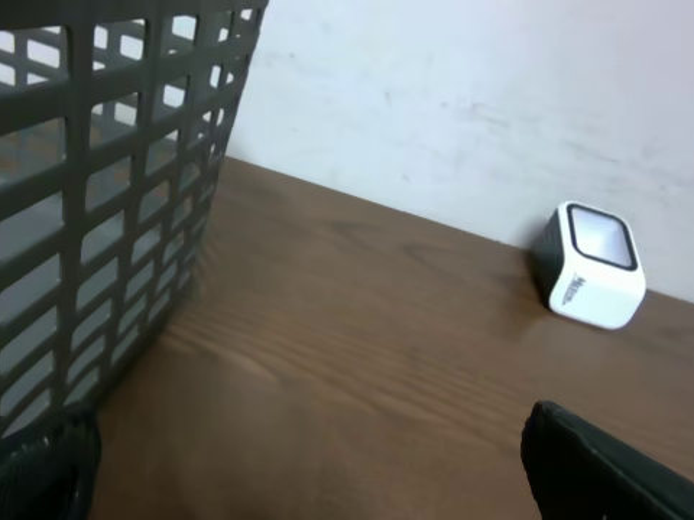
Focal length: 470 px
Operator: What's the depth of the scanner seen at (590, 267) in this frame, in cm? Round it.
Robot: Along the camera's viewing axis, the scanner seen at (590, 267) is 49cm out.
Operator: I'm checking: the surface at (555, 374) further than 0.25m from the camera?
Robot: Yes
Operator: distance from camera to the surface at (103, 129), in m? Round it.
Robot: Looking through the camera, the surface at (103, 129) is about 0.15m away.
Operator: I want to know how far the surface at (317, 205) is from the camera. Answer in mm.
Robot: The surface at (317, 205) appears at a camera distance of 570mm.
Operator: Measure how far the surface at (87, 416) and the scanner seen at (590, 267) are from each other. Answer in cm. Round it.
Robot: The surface at (87, 416) and the scanner seen at (590, 267) are 50cm apart.
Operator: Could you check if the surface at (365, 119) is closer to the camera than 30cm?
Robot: No
